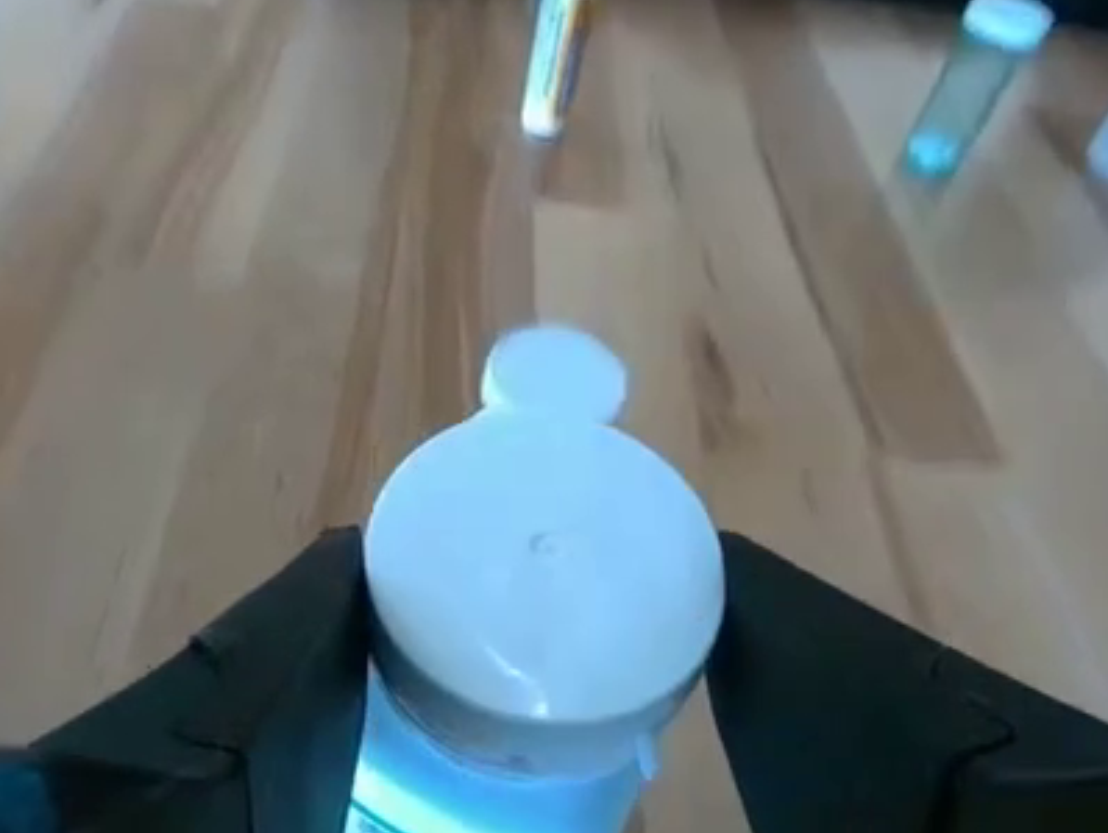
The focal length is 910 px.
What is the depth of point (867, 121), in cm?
37.1
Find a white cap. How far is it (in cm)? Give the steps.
Position in the image: (1009, 20)
Edges: (970, 5), (1045, 33)
Span in the image = √((1045 - 970)² + (33 - 5)²) = 80 px
True span ≈ 2.6 cm
Depth = focal length · true span / span in the image = 910 · 2.6 / 80 = 29.6 cm
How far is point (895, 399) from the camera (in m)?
0.262
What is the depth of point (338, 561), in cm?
9.4
